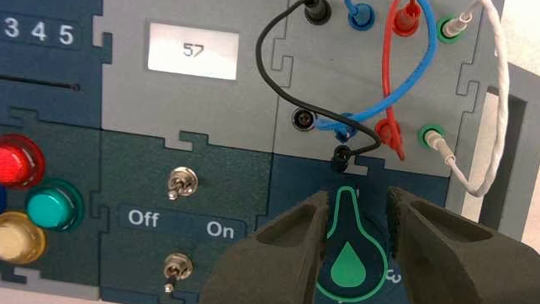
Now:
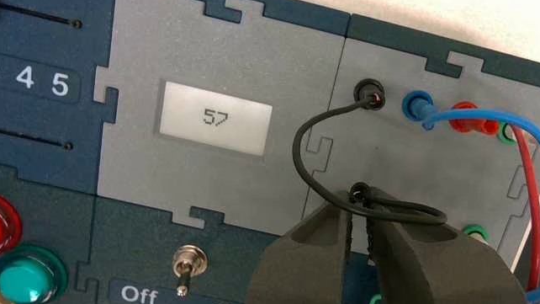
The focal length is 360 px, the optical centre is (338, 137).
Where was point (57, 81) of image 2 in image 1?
[64, 32]
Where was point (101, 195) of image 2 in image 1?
[105, 129]
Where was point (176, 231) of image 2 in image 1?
[169, 155]
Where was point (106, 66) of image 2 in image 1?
[101, 14]
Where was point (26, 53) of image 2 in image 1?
[38, 11]
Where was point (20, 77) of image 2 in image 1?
[35, 32]
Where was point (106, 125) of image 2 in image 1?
[105, 65]
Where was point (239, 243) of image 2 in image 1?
[223, 162]
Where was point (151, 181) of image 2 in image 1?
[145, 112]
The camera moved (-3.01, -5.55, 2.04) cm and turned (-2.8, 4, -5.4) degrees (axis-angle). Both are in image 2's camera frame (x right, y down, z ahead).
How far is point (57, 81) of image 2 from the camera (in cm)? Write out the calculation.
In image 1: (64, 32)
Lens distortion: small
Without the rotation = (64, 32) rotated by (2.8, -4, 5.4) degrees = (30, -23)
Parallax in y = -23 - 81 = -104 px
Pixels from centre = -23 - 137 = -160 px
Depth = (focal length * move down - pixels from centre * move ahead) / parallax = (360 * (-5.55) - (-160) * 2.04) / (-104) = (-1998 - (-326.4)) / (-104) = -1671.6 / (-104) = 16.1 cm
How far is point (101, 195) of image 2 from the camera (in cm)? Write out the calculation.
In image 1: (105, 129)
Lens distortion: small
Without the rotation = (105, 129) rotated by (2.8, -4, 5.4) degrees = (69, 86)
Parallax in y = 86 - 195 = -109 px
Pixels from centre = 86 - 137 = -51 px
Depth = (focal length * move down - pixels from centre * move ahead) / parallax = (360 * (-5.55) - (-51) * 2.04) / (-109) = (-1998 - (-104.04)) / (-109) = -1893.96 / (-109) = 17.4 cm
